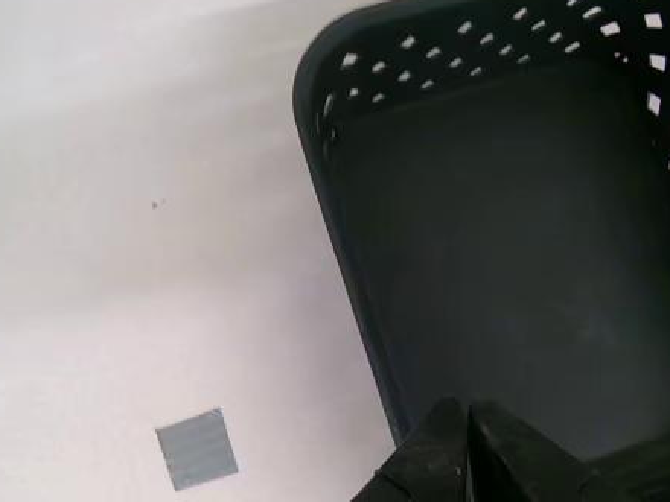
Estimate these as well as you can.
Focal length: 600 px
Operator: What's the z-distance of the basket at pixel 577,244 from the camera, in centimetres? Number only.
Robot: 22
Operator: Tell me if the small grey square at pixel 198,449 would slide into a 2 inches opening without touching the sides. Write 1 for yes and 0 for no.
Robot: 1
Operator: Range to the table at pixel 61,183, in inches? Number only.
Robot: 8
